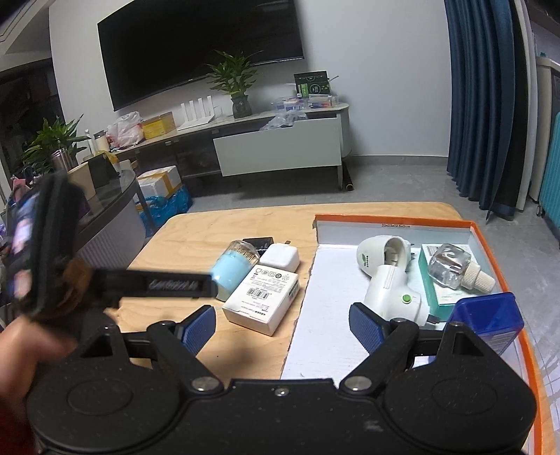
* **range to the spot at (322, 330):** 256 mm
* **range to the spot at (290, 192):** 1427 mm
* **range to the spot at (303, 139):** 1122 mm
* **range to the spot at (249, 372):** 230 mm
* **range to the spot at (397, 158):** 1537 mm
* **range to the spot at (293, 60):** 1263 mm
